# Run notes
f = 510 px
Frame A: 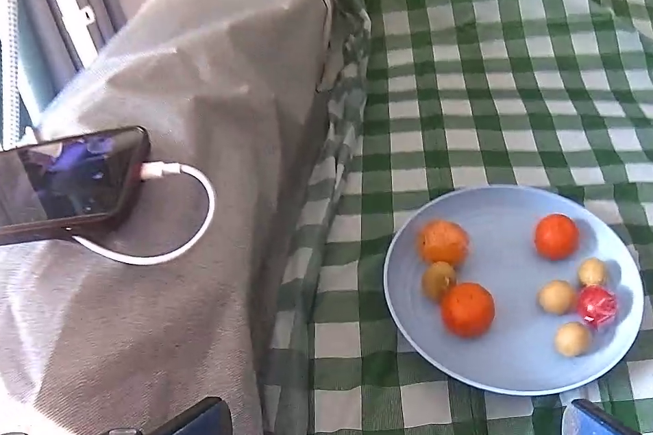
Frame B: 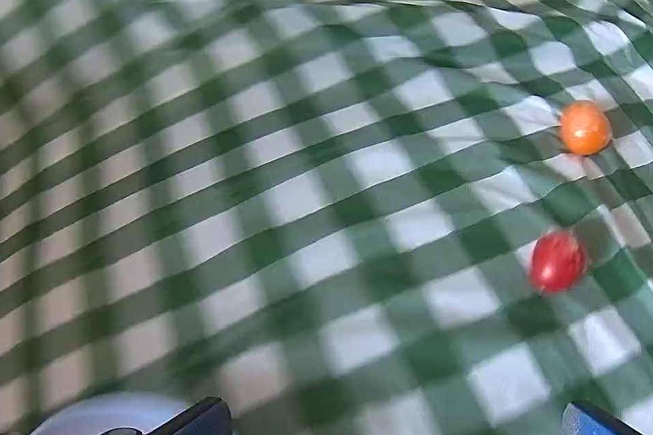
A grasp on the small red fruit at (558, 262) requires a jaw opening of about 35 millimetres.
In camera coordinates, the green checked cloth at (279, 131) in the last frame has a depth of 367 millimetres.
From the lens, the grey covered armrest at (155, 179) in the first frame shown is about 257 millimetres away.
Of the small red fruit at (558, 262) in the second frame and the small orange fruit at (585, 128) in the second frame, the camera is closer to the small red fruit.
